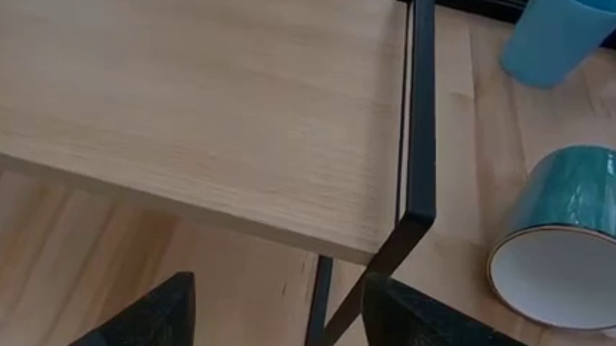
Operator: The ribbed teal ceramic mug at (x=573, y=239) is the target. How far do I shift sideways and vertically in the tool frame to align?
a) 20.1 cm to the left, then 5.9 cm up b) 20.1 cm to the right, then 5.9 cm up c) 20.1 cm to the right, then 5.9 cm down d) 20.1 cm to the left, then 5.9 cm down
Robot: c)
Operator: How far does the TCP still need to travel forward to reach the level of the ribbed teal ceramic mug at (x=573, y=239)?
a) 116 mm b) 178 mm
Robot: b)
